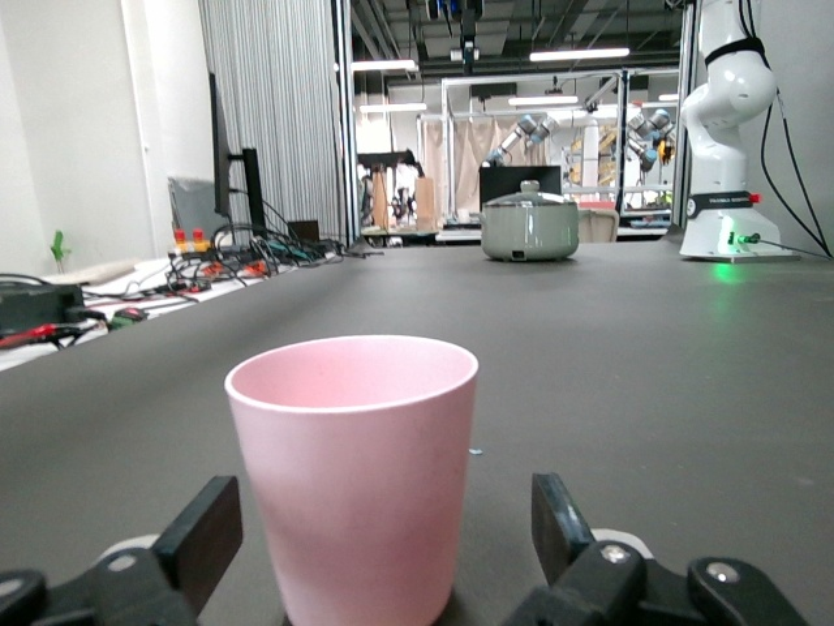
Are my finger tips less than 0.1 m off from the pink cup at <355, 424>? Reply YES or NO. YES
